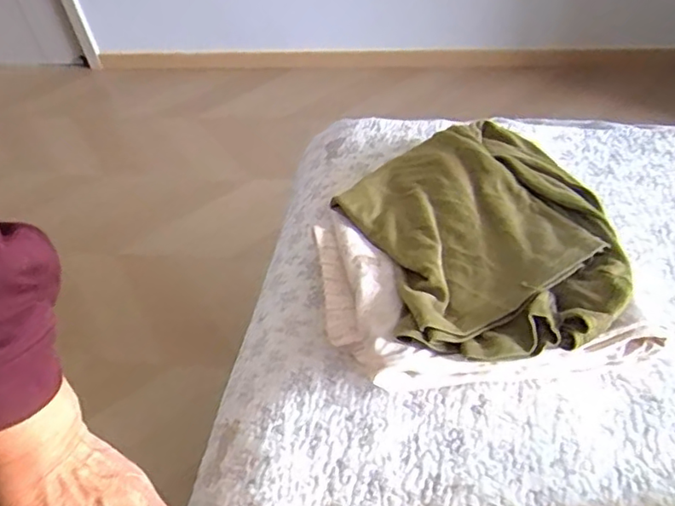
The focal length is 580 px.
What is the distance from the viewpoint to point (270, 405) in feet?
1.504

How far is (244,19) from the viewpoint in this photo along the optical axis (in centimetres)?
173.7

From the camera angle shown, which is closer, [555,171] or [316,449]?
[316,449]

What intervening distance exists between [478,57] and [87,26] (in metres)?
1.396

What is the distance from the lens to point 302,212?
0.633 m

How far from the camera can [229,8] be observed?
1717 mm

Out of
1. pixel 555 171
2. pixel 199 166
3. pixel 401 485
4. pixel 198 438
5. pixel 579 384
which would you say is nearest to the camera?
pixel 401 485

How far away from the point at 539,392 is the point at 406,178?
9.49 inches

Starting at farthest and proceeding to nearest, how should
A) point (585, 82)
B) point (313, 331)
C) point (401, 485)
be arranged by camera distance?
1. point (585, 82)
2. point (313, 331)
3. point (401, 485)

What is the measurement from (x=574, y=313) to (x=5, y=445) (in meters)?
0.371

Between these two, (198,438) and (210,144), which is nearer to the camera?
(198,438)

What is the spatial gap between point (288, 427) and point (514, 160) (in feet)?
1.069

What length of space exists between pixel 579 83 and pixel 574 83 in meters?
0.019

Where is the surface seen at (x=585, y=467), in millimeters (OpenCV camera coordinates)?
(168, 146, 397)

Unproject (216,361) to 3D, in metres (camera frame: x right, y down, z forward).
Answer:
(-0.258, 0.232, 1.248)

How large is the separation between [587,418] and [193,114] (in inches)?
73.62

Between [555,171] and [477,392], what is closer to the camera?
[477,392]

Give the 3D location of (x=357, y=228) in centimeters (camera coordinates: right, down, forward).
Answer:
(1.8, -2.2, 52.9)

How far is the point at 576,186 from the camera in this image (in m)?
0.529

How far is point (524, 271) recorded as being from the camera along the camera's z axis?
44.8 centimetres

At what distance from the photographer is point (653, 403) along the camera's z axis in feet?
1.408

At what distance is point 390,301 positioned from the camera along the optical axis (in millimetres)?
451

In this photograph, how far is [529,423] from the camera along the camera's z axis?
0.422 m
